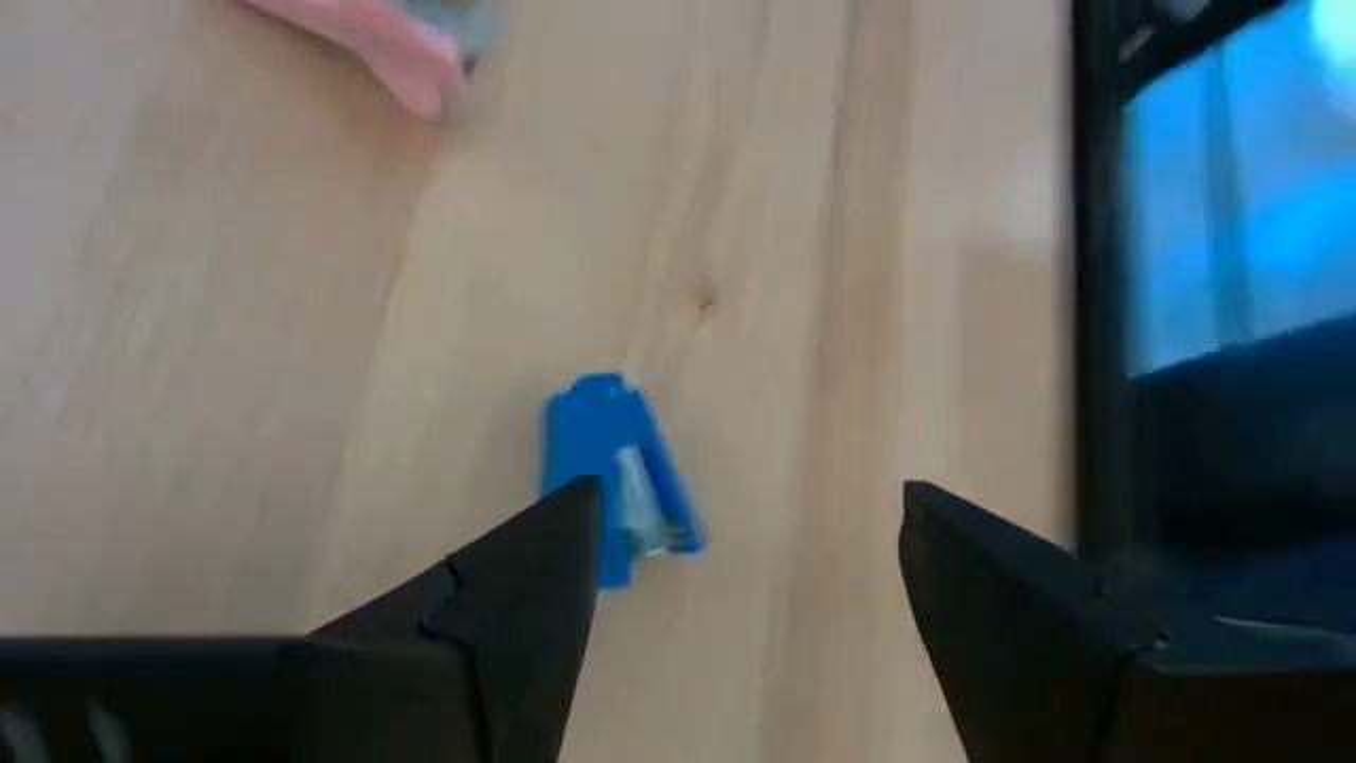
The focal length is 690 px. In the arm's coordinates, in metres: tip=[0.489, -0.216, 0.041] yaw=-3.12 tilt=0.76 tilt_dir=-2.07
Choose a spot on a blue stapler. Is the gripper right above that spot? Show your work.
Blue stapler: at (600, 427)
Where the gripper would land: (694, 519)
Gap right in the picture ≈ -0.018 m
Gap up in the picture ≈ 0.016 m
Picture right, in the arm's axes = (cos(yaw), sin(yaw)) = (cos(-3.12), sin(-3.12)) = (-1.000, -0.022)
Picture up, in the arm's axes = (-sin(yaw), cos(yaw)) = (0.022, -1.000)
Move = gap right × picture right + gap up × picture up = -0.018 × (-1.000, -0.022) + 0.016 × (0.022, -1.000) = (0.018, -0.016) m
Goal = tip + move = (0.489, -0.216) + (0.018, -0.016) = (0.507, -0.232) m
Distance to move = √(0.018² + (-0.016)²) = 0.024 m
Lined up (within 0.02 m)? 0.024 ≥ 0.02, so no
